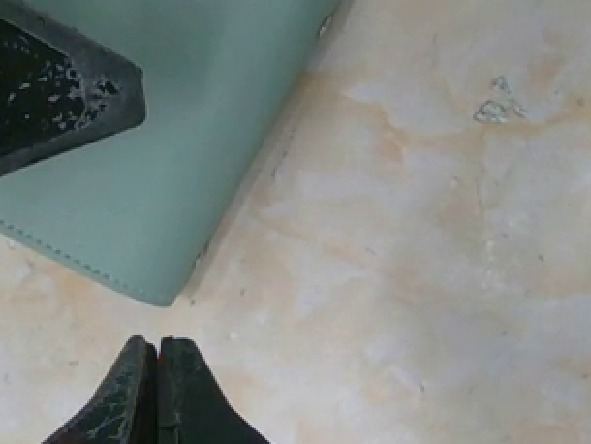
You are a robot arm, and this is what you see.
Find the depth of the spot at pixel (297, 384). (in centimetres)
That's 23 centimetres.
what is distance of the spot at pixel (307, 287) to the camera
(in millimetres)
Roughly 234 millimetres from the viewpoint.
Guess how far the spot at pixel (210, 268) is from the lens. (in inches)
10 inches.
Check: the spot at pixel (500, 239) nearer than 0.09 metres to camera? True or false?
false
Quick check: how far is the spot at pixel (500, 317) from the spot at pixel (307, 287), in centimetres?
They're about 5 centimetres apart.
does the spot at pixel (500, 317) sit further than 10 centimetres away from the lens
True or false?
true
